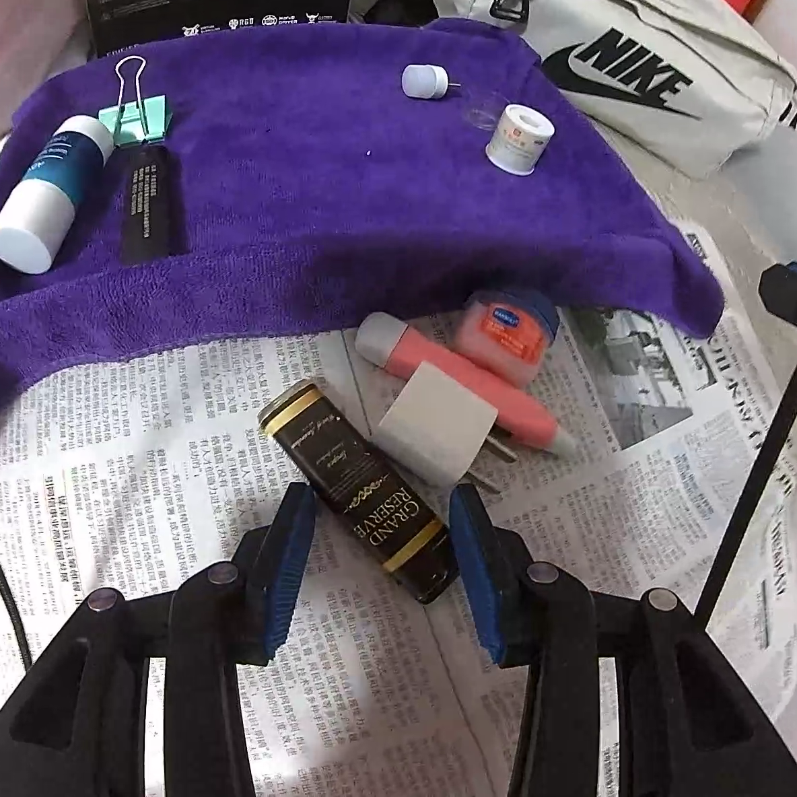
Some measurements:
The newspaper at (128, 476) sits 117 millimetres from the camera.
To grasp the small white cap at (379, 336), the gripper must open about 14 millimetres.
